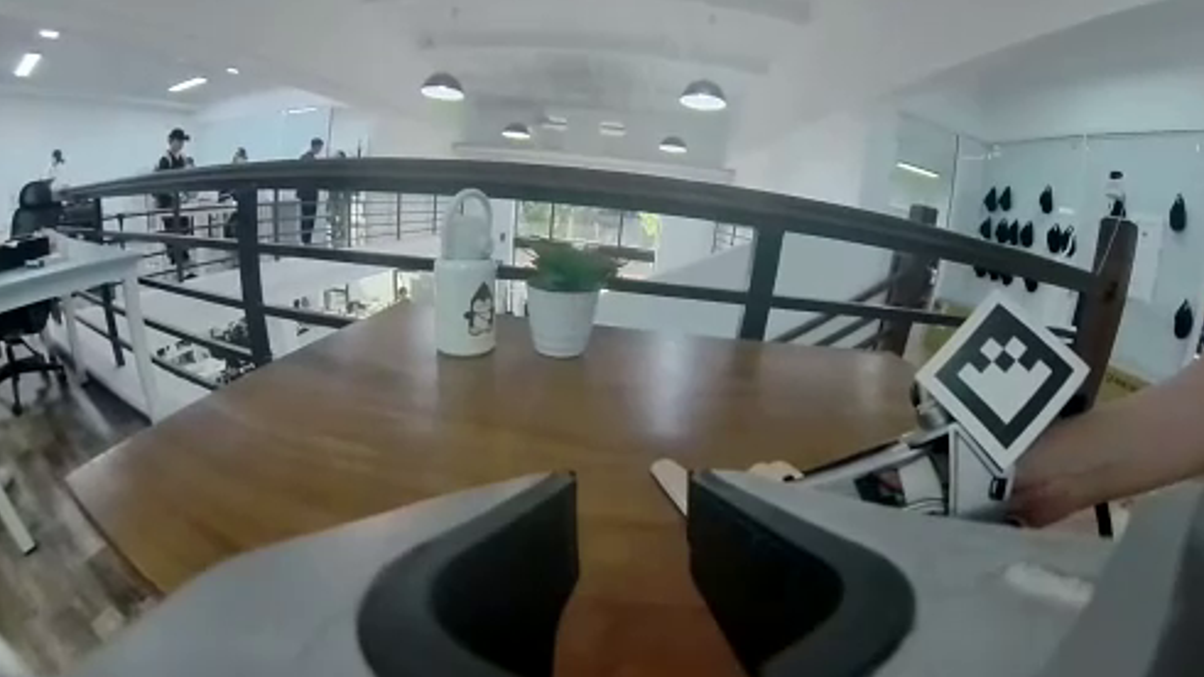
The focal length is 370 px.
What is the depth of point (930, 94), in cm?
228.3
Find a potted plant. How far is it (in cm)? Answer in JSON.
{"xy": [560, 298], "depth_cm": 46.8}
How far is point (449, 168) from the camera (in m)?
0.72
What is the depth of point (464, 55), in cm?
437.1
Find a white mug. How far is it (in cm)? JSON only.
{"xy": [464, 307], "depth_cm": 44.3}
